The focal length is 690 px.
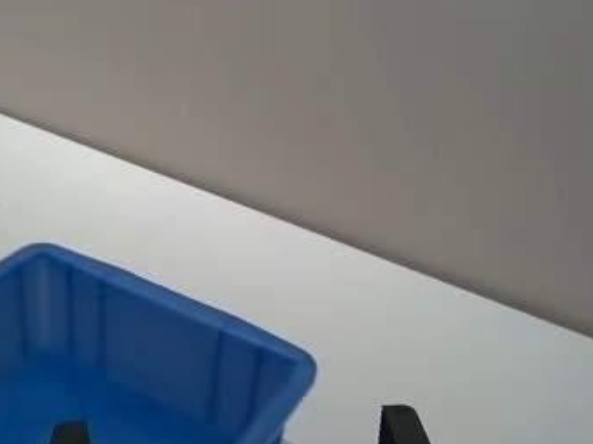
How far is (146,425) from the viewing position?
36.8 cm

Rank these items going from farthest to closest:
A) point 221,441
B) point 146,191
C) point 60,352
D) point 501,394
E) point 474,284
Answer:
point 146,191 > point 474,284 > point 501,394 > point 60,352 > point 221,441

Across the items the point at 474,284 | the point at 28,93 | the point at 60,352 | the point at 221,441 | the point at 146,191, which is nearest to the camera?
the point at 221,441

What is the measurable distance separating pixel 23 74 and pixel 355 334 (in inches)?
17.27

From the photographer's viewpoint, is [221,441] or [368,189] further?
[368,189]

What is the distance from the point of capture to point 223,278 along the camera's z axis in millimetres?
510

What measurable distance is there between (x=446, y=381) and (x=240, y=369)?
6.42 inches

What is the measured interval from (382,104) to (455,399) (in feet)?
0.736

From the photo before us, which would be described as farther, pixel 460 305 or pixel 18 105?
pixel 18 105

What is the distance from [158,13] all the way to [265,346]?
0.357 metres

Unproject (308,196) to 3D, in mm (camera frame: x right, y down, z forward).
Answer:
(9, -21, 593)

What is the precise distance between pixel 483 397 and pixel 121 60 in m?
0.418

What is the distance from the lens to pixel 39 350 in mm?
397

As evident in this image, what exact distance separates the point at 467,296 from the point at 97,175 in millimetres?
336

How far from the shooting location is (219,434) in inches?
14.67

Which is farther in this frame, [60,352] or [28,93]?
[28,93]

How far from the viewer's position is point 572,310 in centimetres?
53.5

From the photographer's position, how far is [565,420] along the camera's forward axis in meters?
0.442

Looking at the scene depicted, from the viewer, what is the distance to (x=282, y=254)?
55.5 centimetres

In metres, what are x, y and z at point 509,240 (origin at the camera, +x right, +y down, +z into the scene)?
(0.158, 0.014, 0.535)

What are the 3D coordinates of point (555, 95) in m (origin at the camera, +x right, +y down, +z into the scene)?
(0.170, -0.083, 0.483)

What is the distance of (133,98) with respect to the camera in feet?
2.071

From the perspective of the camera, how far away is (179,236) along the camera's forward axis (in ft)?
1.809
